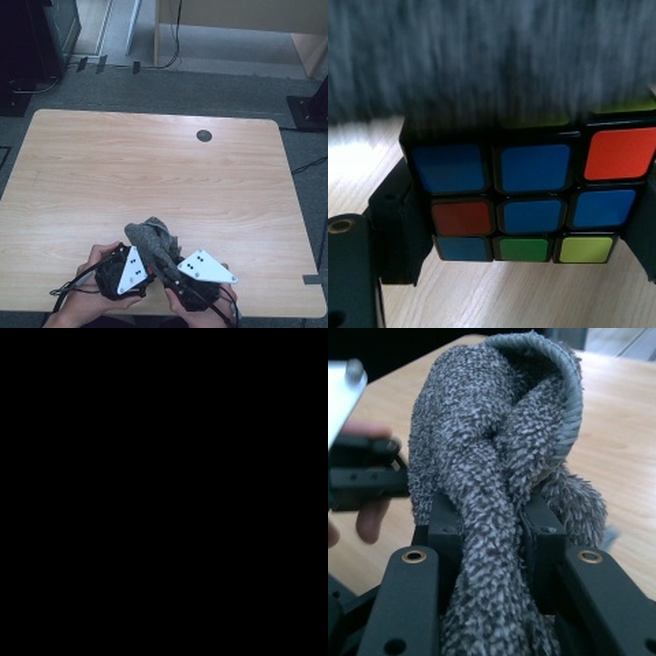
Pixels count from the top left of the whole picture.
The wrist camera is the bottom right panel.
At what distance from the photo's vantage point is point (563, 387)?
0.311 ft

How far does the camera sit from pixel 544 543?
0.076 m

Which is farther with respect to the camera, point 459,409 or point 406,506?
point 406,506

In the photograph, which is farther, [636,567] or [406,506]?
[406,506]

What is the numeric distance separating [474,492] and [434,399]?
0.147 ft

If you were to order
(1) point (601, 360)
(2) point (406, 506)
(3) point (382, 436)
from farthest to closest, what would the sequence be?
1. (1) point (601, 360)
2. (2) point (406, 506)
3. (3) point (382, 436)

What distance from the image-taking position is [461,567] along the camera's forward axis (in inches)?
2.93

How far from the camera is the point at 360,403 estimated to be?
1.485 ft

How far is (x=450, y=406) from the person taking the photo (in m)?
0.096

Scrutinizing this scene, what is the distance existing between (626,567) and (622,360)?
407mm

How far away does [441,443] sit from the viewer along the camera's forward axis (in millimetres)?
91

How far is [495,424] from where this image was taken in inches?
3.62

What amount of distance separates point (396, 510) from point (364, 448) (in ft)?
0.502

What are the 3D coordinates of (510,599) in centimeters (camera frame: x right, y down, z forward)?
(0.4, 2.4, 6.8)

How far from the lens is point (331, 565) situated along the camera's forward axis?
9.53 inches

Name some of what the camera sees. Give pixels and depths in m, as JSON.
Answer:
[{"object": "grey cloth", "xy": [499, 444], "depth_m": 0.091}]

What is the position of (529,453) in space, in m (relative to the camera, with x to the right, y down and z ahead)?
(0.010, -0.011, 0.086)

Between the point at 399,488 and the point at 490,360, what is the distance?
7.7 centimetres
